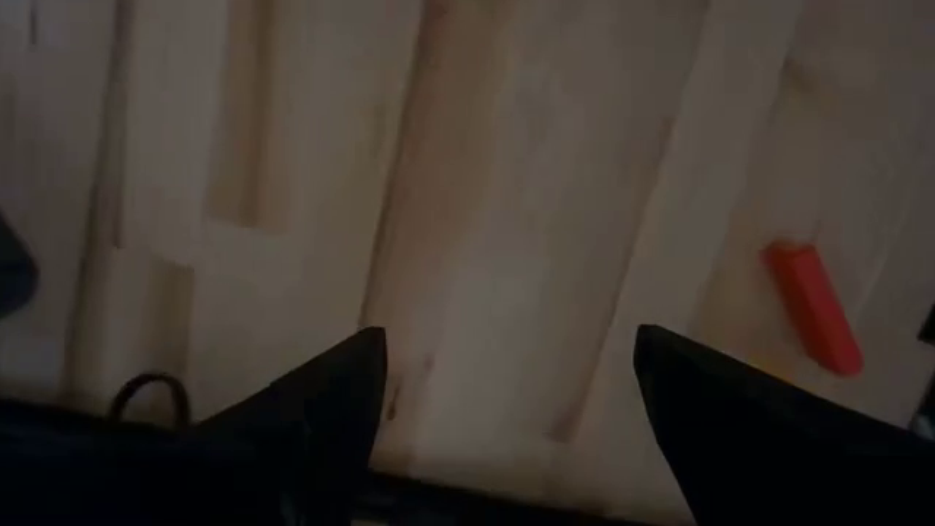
> fingers to the red bar near column 813, row 306 how far
(in cm)
approximately 21.3 centimetres
